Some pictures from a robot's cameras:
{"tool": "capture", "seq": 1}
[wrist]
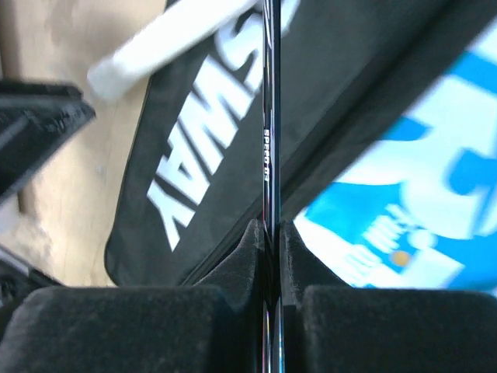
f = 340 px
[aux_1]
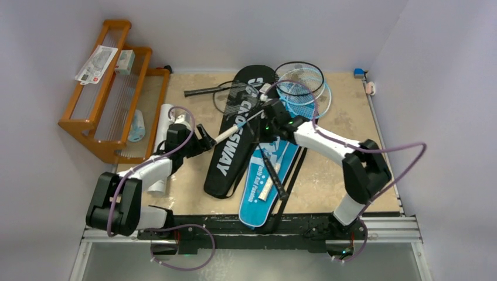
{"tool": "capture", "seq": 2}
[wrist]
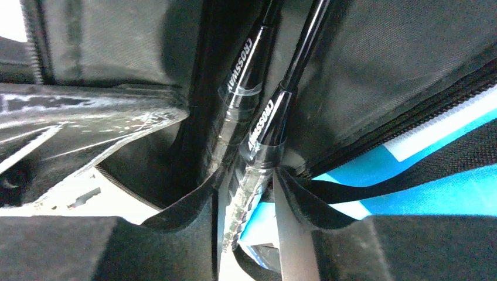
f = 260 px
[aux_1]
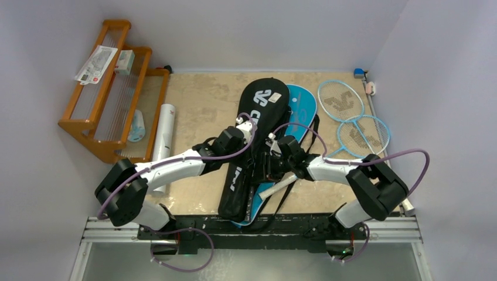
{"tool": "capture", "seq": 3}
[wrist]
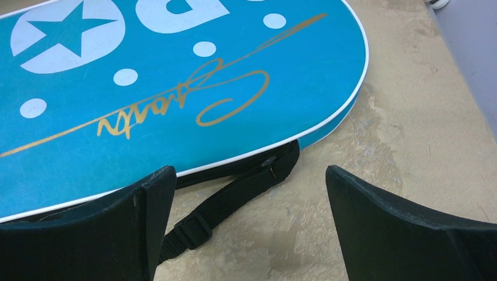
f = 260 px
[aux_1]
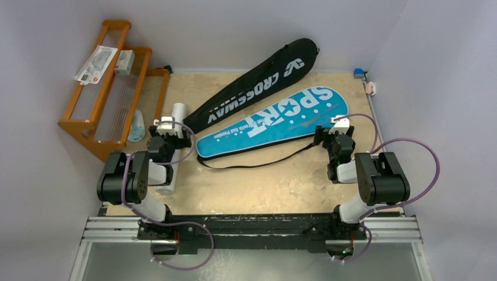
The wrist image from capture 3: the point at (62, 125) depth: 17.0cm
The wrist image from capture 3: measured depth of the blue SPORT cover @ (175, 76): 19.5cm
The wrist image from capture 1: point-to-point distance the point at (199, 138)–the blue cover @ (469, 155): 18.3cm
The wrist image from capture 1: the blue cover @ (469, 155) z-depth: 17.2cm
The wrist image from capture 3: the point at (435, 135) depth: 23.2cm
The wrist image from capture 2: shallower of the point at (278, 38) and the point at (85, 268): the point at (85, 268)
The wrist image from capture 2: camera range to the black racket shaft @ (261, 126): 13.5cm
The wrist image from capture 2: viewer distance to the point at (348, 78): 11.2cm
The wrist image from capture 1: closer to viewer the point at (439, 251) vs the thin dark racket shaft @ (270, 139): the thin dark racket shaft @ (270, 139)
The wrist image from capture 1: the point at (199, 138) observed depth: 26.5cm
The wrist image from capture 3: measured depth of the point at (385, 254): 8.3cm
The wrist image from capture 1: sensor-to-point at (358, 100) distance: 19.2cm
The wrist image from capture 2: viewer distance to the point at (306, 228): 6.9cm
